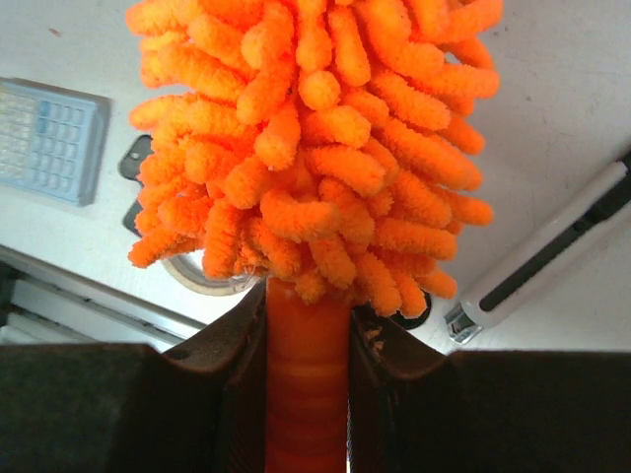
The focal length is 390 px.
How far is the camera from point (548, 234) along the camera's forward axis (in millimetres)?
227

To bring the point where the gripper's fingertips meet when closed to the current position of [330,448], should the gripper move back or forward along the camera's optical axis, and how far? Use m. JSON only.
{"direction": "back", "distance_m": 0.041}

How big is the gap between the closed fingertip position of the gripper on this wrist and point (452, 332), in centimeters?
13.6

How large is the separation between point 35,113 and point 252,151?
0.988 ft

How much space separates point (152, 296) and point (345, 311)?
0.778 feet

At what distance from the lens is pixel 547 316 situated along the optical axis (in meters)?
0.237

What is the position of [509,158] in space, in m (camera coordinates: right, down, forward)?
(0.119, -0.051, 0.238)

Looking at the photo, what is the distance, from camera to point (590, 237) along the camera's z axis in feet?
0.729

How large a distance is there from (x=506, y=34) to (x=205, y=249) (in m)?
0.241

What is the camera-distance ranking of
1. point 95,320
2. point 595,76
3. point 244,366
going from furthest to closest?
1. point 95,320
2. point 595,76
3. point 244,366

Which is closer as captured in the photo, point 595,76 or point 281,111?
point 281,111

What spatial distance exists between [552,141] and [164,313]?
0.957 feet

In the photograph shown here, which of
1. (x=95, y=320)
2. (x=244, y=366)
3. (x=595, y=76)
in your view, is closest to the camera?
(x=244, y=366)

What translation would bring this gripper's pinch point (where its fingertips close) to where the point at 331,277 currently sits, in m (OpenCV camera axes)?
(0.006, -0.009, -0.058)

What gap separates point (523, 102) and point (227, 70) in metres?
0.215

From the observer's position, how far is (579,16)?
226 millimetres

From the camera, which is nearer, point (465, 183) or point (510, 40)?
point (465, 183)

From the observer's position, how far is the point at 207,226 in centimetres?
8.7

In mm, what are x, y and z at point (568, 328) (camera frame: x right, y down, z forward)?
(154, 53, 235)

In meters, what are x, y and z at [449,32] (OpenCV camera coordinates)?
(0.031, -0.048, 0.090)

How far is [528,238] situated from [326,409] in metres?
0.187

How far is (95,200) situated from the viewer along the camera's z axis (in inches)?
12.04

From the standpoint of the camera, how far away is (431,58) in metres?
0.087

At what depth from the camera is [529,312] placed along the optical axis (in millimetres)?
239

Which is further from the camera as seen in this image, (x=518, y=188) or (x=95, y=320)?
(x=95, y=320)

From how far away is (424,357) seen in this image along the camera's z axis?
0.080 meters

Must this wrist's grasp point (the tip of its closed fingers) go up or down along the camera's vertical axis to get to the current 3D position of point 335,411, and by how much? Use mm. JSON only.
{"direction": "down", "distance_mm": 30}
